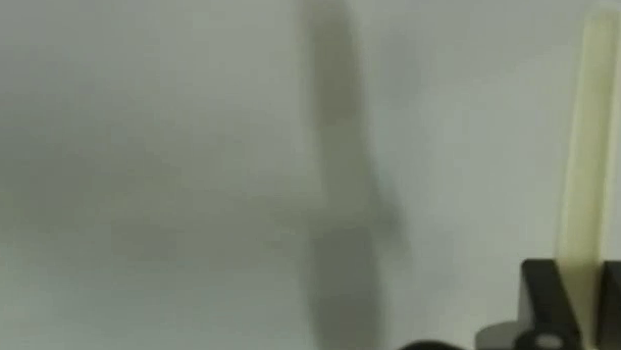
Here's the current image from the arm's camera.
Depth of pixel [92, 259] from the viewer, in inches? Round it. about 11 in
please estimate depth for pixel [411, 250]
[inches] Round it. about 9 in
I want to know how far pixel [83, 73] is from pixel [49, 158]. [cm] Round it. about 3 cm
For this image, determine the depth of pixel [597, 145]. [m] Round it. about 0.16 m
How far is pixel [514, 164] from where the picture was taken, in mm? about 206 mm
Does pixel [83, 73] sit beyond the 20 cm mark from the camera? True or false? true
